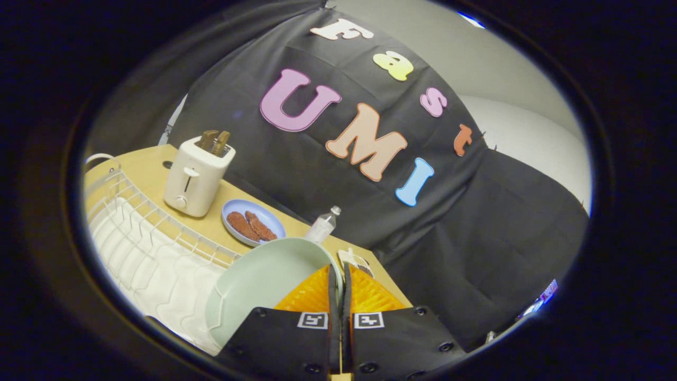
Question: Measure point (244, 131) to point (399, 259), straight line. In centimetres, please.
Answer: 128.4

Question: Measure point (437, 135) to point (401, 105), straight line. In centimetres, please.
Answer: 33.2

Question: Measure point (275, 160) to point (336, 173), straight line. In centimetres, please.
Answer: 29.5

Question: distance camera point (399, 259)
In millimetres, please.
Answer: 1117

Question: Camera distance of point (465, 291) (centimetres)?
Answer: 70.9

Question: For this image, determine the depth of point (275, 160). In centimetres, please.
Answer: 71.5

